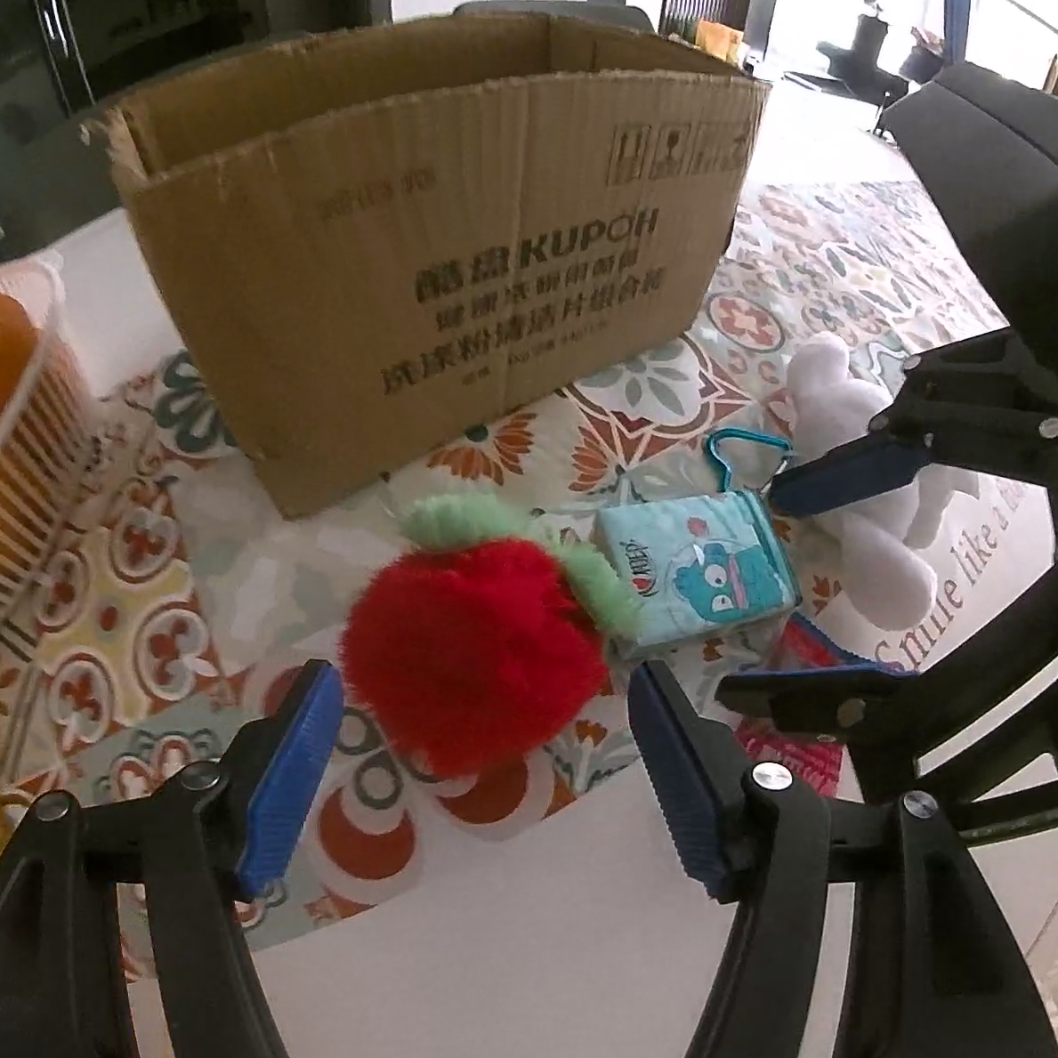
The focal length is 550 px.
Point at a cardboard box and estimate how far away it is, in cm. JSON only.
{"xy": [394, 232], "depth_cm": 12.7}
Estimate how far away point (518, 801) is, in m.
0.166
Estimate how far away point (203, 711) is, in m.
0.176
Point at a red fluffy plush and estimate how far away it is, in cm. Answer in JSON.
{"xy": [473, 654], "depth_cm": 12.7}
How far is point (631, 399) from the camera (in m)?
0.246
